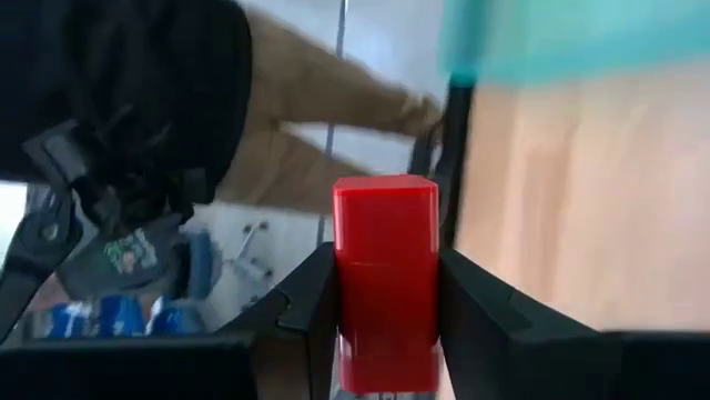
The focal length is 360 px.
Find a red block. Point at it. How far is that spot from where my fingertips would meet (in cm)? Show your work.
Where the fingertips would meet: pixel (387, 260), depth ≈ 10.9 cm
Red block: pixel (385, 206), depth ≈ 8.6 cm
Ahead = object depth - fingertip depth = 8.6 - 10.9 = -2.3 cm
Right of the fingertips ≈ -0.3 cm
Down from the fingertips ≈ -1.7 cm
Straight-line distance = √(ahead² + right² + down²) = √((-2.3)² + (-0.3)² + (-1.7)²) = 2.9 cm
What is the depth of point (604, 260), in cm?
23.6
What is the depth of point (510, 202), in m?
0.29
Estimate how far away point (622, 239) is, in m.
0.23
